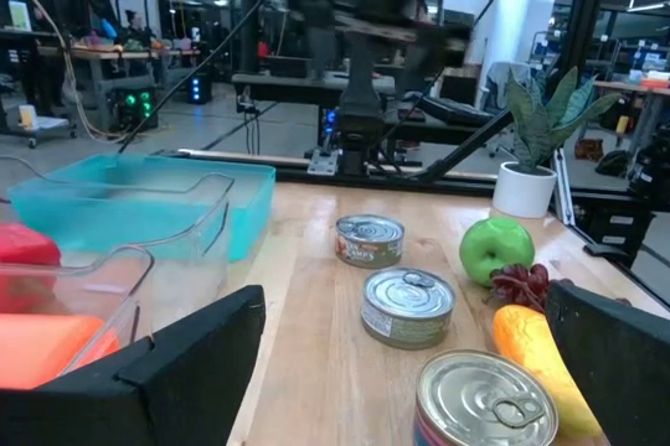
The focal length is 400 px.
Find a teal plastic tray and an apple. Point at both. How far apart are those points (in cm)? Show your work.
Teal plastic tray: pixel (114, 200), depth ≈ 43.4 cm
Apple: pixel (495, 247), depth ≈ 44.0 cm
Gap across the image ≈ 41.9 cm
Depth gap = 44.0 - 43.4 = 0.6 cm
Straight-line distance = sqrt(gap across the image^2 + depth gap^2) = sqrt(41.9^2 + 0.6^2) = 41.9 cm
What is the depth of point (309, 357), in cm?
34.0
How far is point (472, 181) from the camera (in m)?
0.81
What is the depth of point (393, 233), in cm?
49.0
